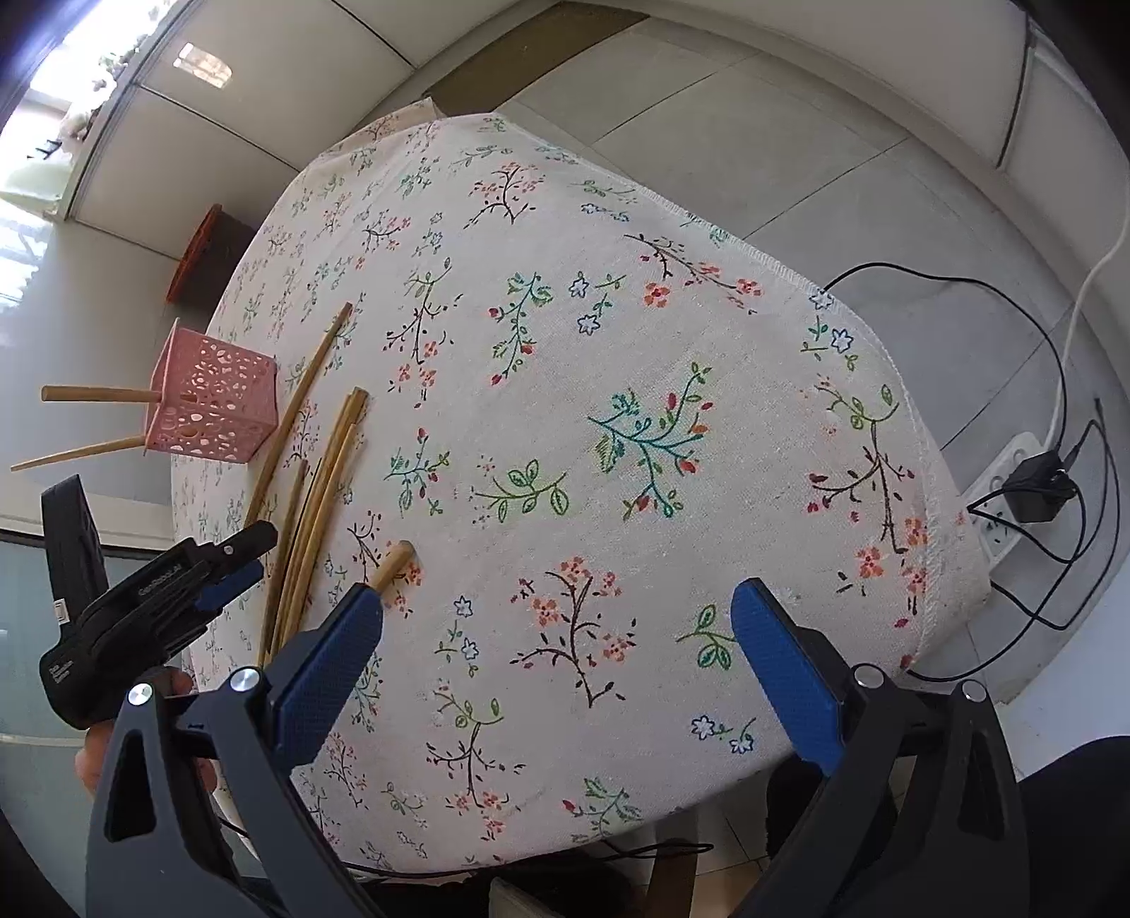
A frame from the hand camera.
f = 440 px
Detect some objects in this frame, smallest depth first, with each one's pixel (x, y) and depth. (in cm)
1. wooden stick: [398, 556], 19.0 cm
2. wooden stick: [349, 414], 22.2 cm
3. wooden stick: [291, 622], 22.8 cm
4. wooden stick: [306, 508], 22.9 cm
5. pink plastic basket: [217, 401], 23.4 cm
6. wooden stick: [273, 455], 26.5 cm

